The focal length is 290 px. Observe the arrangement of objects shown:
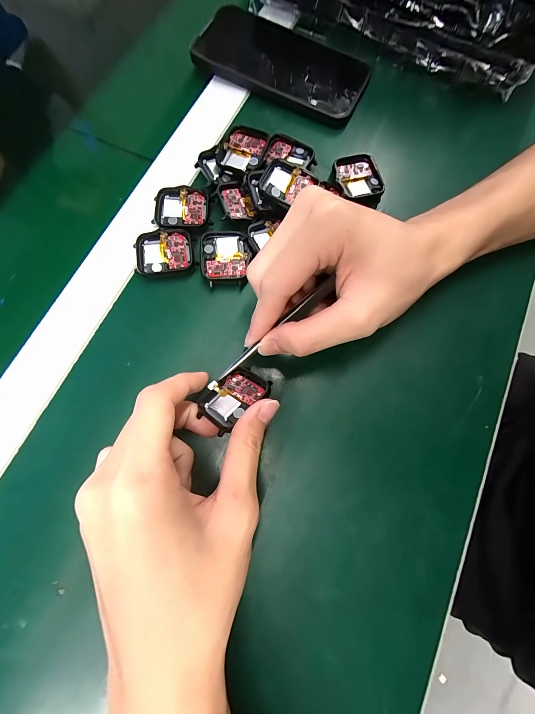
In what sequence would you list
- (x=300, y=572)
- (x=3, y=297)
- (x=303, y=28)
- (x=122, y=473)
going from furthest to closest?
(x=3, y=297), (x=303, y=28), (x=300, y=572), (x=122, y=473)

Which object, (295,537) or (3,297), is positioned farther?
(3,297)

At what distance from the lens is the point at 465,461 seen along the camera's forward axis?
0.673ft

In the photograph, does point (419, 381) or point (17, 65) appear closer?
point (419, 381)

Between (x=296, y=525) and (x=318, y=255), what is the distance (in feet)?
0.554

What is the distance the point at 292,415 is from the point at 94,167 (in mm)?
1334

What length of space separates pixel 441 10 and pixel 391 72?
0.181ft

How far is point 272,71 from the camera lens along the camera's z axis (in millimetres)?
357

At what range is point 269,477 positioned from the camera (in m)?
0.201

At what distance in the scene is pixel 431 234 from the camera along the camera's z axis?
185 millimetres

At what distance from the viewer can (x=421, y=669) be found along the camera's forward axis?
0.598 feet

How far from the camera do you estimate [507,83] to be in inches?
10.45

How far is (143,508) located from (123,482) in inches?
0.55

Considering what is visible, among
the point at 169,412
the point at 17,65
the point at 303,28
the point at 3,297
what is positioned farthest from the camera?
the point at 17,65

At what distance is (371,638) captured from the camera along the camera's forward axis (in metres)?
0.184

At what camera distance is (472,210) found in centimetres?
19.6

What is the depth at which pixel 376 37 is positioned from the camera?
28.5 centimetres

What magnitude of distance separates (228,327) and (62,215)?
48.62 inches

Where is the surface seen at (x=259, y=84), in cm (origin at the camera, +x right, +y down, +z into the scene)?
(-0.7, -25.0, 27.1)

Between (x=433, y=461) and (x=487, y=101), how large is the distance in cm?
34.4

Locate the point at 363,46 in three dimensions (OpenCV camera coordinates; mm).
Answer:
(95, -309, 293)

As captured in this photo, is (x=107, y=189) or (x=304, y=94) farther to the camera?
(x=107, y=189)

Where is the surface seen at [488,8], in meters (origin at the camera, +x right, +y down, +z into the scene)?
(0.174, -0.274, 0.232)
